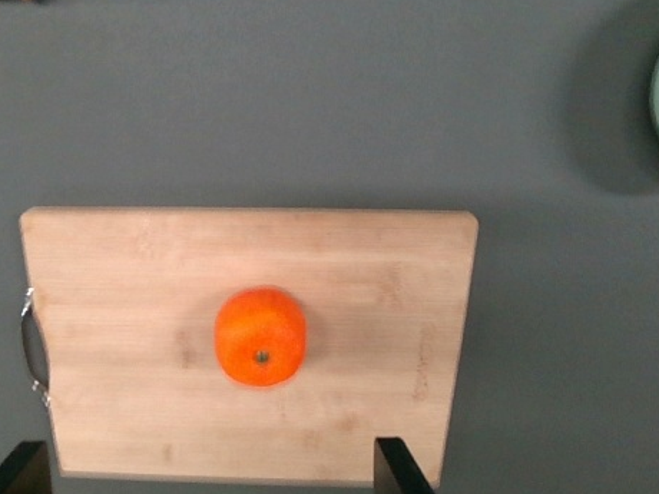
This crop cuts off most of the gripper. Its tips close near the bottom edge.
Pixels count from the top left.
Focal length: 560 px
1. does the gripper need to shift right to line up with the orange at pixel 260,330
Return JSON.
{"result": true}
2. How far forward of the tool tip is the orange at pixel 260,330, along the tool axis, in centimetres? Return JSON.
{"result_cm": 21.0}
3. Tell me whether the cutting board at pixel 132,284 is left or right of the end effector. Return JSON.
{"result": "left"}
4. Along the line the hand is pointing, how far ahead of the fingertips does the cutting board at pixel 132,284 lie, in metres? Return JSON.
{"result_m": 0.263}
